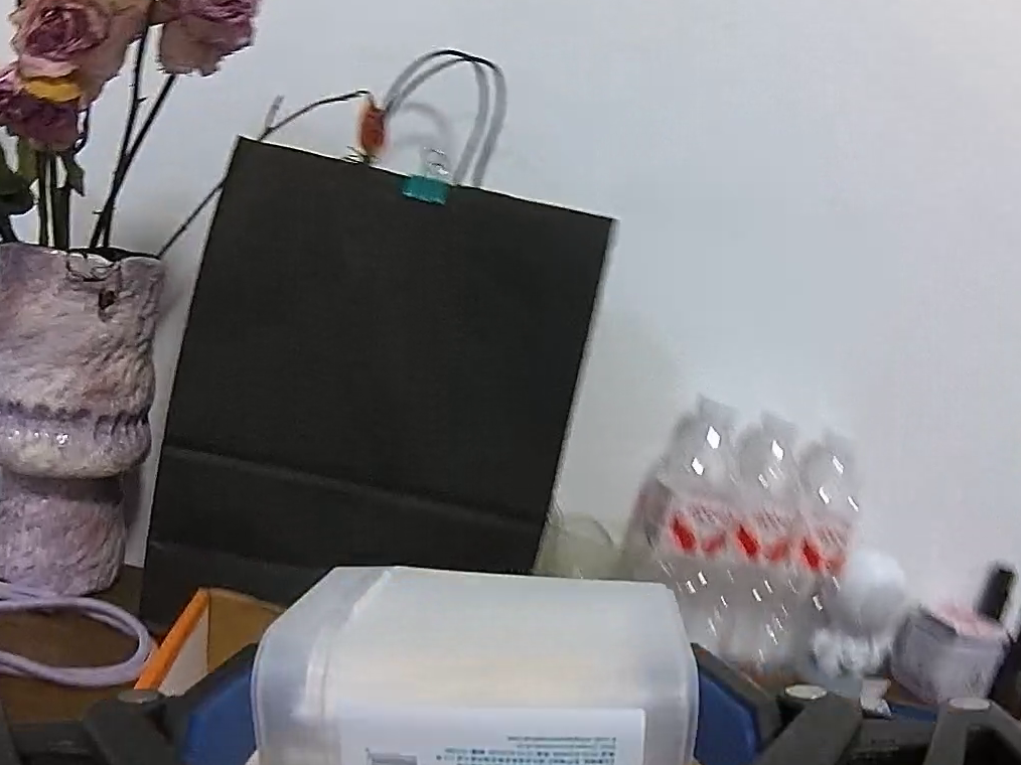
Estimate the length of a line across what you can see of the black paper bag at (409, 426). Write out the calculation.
Real size ≈ 24.6 cm
Opposite edges: (177, 375), (559, 459)
Apparent size = √((559 - 177)² + (459 - 375)²) = 391 px
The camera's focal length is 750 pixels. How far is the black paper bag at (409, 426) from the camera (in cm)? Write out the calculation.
Distance from the camera = focal length · real size / apparent size = 750 · 24.6 / 391 = 47.2 cm
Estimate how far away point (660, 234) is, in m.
0.565
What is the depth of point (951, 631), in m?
0.618
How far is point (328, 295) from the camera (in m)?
0.449
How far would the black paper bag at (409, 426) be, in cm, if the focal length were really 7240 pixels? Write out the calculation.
Distance from the camera = focal length · real size / apparent size = 7240 · 24.6 / 391 = 455.5 cm
